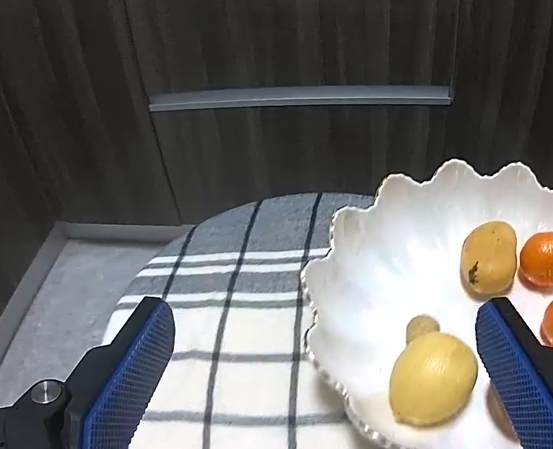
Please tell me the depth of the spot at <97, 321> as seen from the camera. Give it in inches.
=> The spot at <97, 321> sits about 38.9 inches away.
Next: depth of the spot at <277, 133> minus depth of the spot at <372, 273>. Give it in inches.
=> I'd say 19.5 inches.
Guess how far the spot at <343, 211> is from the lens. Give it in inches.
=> 13.6 inches from the camera.
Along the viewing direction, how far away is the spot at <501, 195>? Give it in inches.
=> Estimated at 14.5 inches.
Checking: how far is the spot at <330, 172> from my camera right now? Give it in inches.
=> The spot at <330, 172> sits about 35.3 inches away.
